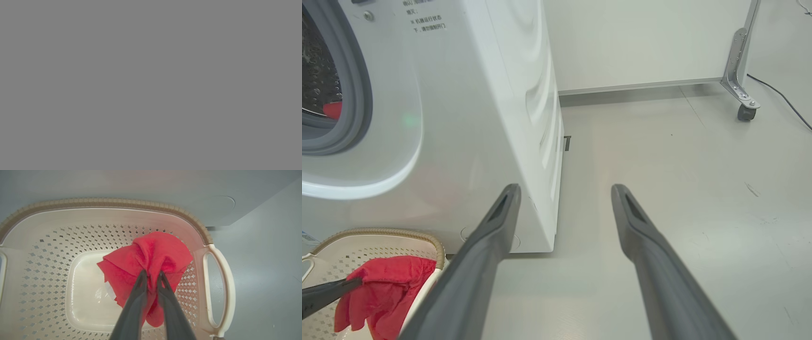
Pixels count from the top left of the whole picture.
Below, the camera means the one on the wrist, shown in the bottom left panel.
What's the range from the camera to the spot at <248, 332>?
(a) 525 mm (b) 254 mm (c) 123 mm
b
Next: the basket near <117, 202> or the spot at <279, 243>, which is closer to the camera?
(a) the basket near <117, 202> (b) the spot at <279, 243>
a
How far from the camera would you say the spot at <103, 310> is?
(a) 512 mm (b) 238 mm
b
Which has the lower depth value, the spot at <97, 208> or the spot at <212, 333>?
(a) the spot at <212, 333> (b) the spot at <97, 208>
a
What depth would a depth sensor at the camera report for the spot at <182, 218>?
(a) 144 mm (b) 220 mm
a
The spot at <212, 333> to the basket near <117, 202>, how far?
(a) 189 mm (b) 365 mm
a
